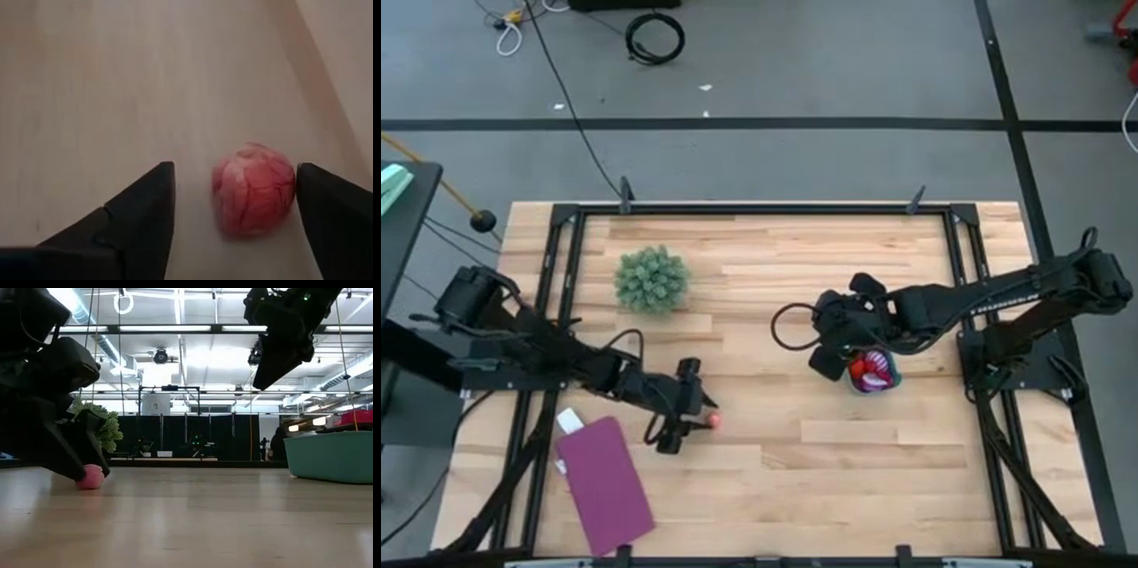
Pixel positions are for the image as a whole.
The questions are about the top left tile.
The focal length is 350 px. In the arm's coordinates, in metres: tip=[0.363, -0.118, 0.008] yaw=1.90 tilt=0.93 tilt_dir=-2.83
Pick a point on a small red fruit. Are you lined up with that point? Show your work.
Small red fruit: at (254, 188)
Where the gripper would land if lowered straight down: (236, 180)
Error right in the picture ≈ 0.004 m
Error up in the picture ≈ -0.006 m
Picture right, in the arm's axes = (cos(yaw), sin(yaw)) = (cos(1.90), sin(1.90)) = (-0.323, 0.946)
Picture up, in the arm's axes = (-sin(yaw), cos(yaw)) = (-0.946, -0.323)
Move = error right × picture right + error up × picture up = 0.004 × (-0.323, 0.946) + (-0.006) × (-0.946, -0.323) = (0.004, 0.006) m
Target = tip + move = (0.363, -0.118) + (0.004, 0.006) = (0.367, -0.112) m
Length of the move = √(0.004² + 0.006²) = 0.007 m
Lined up (within 0.02 m)? 0.007 < 0.02, so yes
